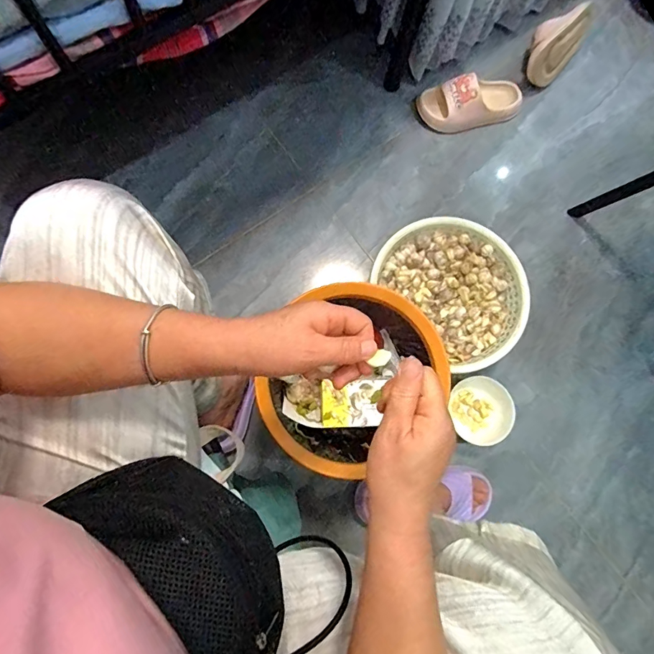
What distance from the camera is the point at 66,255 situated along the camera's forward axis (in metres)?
0.370

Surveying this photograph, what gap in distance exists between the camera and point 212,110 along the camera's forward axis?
38.25 inches

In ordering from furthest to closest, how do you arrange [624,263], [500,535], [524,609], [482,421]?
[624,263] > [482,421] > [500,535] > [524,609]

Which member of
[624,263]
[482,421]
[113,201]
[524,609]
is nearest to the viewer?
[524,609]

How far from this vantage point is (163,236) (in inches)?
17.48

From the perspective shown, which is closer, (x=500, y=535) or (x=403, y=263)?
(x=500, y=535)

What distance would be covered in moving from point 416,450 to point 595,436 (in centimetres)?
69.8

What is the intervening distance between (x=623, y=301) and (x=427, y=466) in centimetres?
81.1

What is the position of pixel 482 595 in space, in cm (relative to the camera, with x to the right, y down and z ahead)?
(13.6, 23.5, 37.1)

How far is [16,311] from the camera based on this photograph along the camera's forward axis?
0.314m

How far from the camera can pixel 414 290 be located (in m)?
0.808

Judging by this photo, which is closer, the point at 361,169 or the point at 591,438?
the point at 591,438

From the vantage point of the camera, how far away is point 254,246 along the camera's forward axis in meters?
0.893

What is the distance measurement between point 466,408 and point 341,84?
2.541 ft

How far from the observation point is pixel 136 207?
420mm

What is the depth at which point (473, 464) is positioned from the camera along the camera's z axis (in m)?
0.806

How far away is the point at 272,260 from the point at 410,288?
0.296m

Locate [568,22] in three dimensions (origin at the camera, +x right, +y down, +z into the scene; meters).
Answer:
(0.531, -0.671, 0.922)

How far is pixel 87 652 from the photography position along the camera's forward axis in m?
0.220

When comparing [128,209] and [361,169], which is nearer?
[128,209]

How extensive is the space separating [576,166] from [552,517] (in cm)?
75.2

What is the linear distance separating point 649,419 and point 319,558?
0.728 m

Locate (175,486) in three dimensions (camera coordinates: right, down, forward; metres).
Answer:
(-0.157, 0.165, 0.435)
